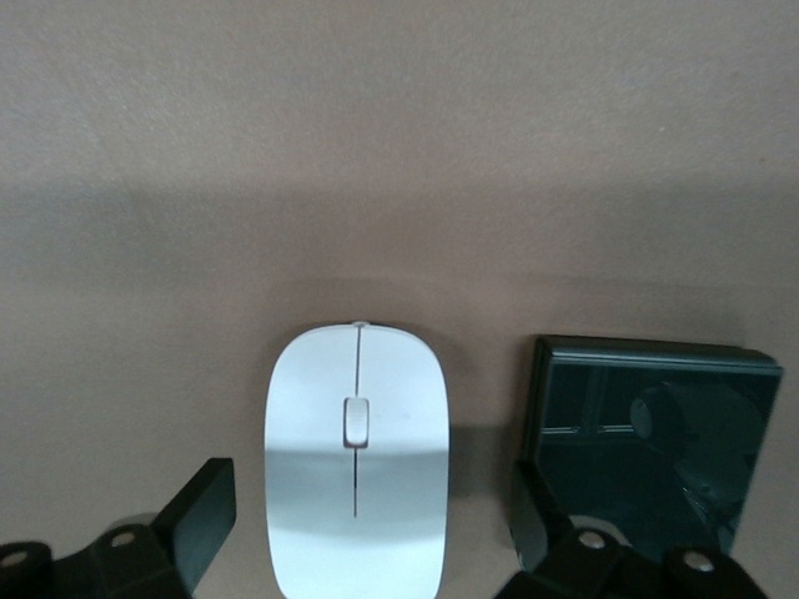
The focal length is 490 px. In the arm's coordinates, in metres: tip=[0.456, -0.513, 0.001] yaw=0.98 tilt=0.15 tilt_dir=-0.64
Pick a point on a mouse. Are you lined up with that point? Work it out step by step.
Mouse: at (357, 458)
Where the gripper would land: (373, 487)
Gap right in the picture ≈ -0.003 m
Gap up in the picture ≈ 0.022 m
Picture right, in the arm's axes = (cos(yaw), sin(yaw)) = (cos(0.98), sin(0.98)) = (0.557, 0.830)
Picture up, in the arm's axes = (-sin(yaw), cos(yaw)) = (-0.830, 0.557)
Move = gap right * picture right + gap up * picture up = -0.003 * (0.557, 0.830) + 0.022 * (-0.830, 0.557) = (-0.020, 0.010) m
New position = tip + move = (0.456, -0.513) + (-0.020, 0.010) = (0.436, -0.503) m
Length of the move = sqrt((-0.020)^2 + 0.010^2) = 0.022 m
Lined up (within 0.02 m)? 0.022 >= 0.02, so no
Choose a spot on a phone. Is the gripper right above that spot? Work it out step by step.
Phone: at (648, 433)
Where the gripper would land: (373, 487)
Gap right in the picture ≈ 0.088 m
Gap up in the picture ≈ 0.022 m
Picture right, in the arm's axes = (cos(yaw), sin(yaw)) = (cos(0.98), sin(0.98)) = (0.557, 0.830)
Picture up, in the arm's axes = (-sin(yaw), cos(yaw)) = (-0.830, 0.557)
Move = gap right * picture right + gap up * picture up = 0.088 * (0.557, 0.830) + 0.022 * (-0.830, 0.557) = (0.031, 0.085) m
New position = tip + move = (0.456, -0.513) + (0.031, 0.085) = (0.487, -0.428) m
Length of the move = sqrt(0.031^2 + 0.085^2) = 0.090 m
Lined up (within 0.02 m)? 0.090 >= 0.02, so no
